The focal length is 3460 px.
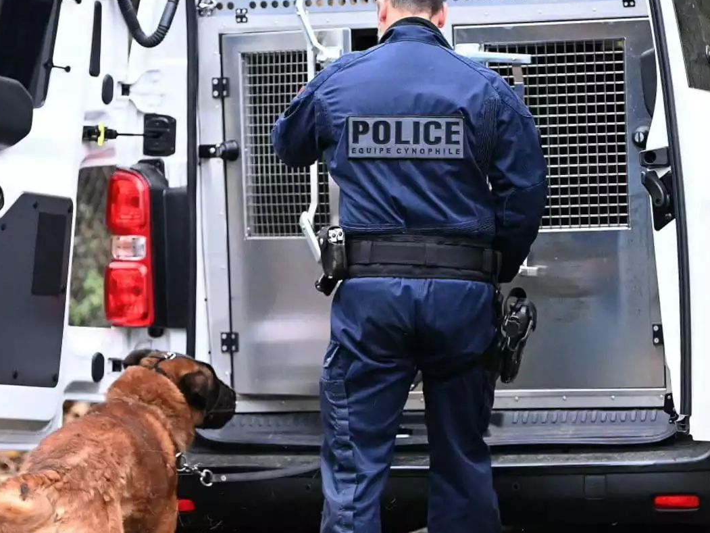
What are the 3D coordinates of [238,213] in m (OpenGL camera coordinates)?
(-0.36, 0.17, -10.74)

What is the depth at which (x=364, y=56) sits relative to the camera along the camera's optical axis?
916cm

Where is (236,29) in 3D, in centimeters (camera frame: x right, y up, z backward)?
(-36, 72, -1057)

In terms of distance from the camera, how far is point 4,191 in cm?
948

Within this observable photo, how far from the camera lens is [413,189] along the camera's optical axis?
8.98 metres

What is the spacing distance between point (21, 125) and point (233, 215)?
1.31 metres

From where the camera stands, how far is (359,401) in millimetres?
9083

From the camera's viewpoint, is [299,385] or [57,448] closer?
[57,448]

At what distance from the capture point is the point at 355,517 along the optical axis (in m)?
9.02

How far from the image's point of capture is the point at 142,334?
10609mm

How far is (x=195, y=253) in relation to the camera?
10.4m

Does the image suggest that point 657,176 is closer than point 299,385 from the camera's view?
Yes

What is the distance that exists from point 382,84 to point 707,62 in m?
0.85

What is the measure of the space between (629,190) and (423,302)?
145 cm

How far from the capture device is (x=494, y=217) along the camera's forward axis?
9186 millimetres

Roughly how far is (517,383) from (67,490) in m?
2.23

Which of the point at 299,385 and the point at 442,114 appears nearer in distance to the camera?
the point at 442,114

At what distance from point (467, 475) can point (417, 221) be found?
735 mm

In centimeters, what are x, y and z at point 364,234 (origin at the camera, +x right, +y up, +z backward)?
(2, 8, -904)

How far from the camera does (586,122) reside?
1030 cm

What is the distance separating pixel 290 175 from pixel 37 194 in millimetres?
1170
